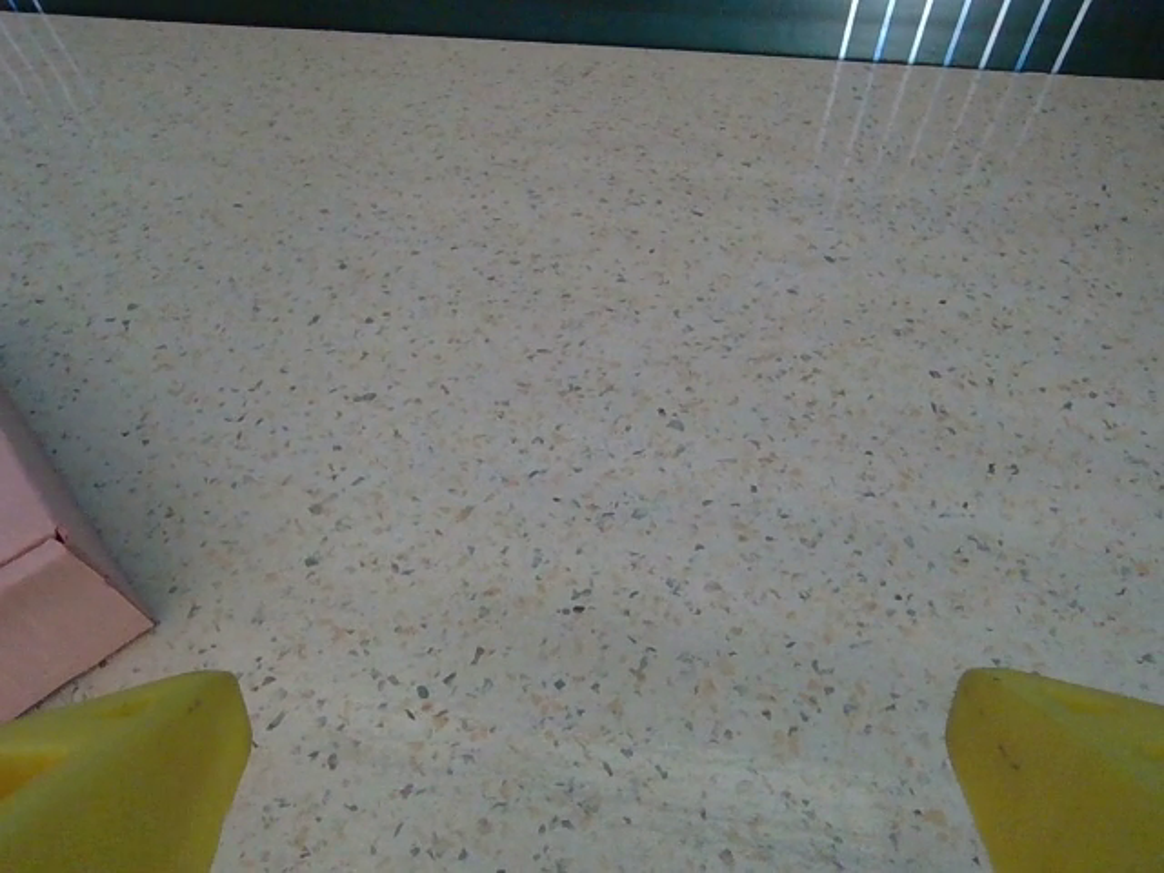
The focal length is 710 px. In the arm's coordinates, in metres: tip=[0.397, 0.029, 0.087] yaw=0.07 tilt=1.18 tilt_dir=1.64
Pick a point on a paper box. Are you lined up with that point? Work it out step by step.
Paper box: pixel (70, 610)
Going straight down, the gripper lands at: (593, 843)
Error right in the picture ~ -0.120 m
Error up in the picture ~ 0.043 m
Picture right, in the arm's axes = (cos(yaw), sin(yaw)) = (cos(0.07), sin(0.07)) = (0.998, 0.070)
Picture up, in the arm's axes = (-sin(yaw), cos(yaw)) = (-0.070, 0.998)
Move = error right * picture right + error up * picture up = -0.120 * (0.998, 0.070) + 0.043 * (-0.070, 0.998) = (-0.123, 0.035) m
New position = tip + move = (0.397, 0.029) + (-0.123, 0.035) = (0.274, 0.064) m
Distance to move = sqrt((-0.123)**2 + 0.035**2) = 0.128 m
Lined up (within 0.02 m)? 0.128 >= 0.02, so no
